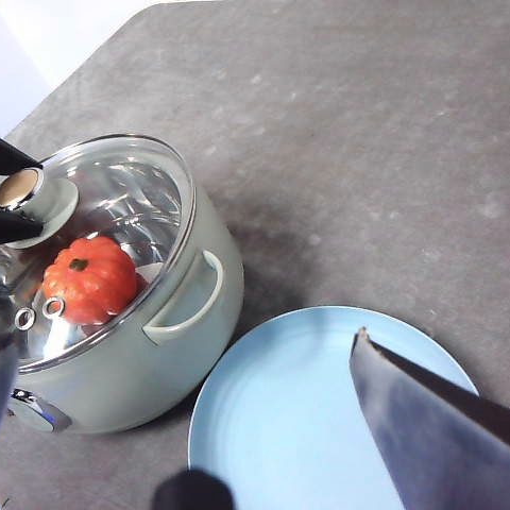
Follow the gripper's pointing line: does it get within 50mm of the orange-red pumpkin at column 90, row 278? Answer yes or no.
Answer: No
Is the target, the plate at column 305, row 414, left or right of where the fingers are?
Answer: Right
i need the depth for the orange-red pumpkin at column 90, row 278
Answer in mm. No need to be exact.
Answer: 395mm
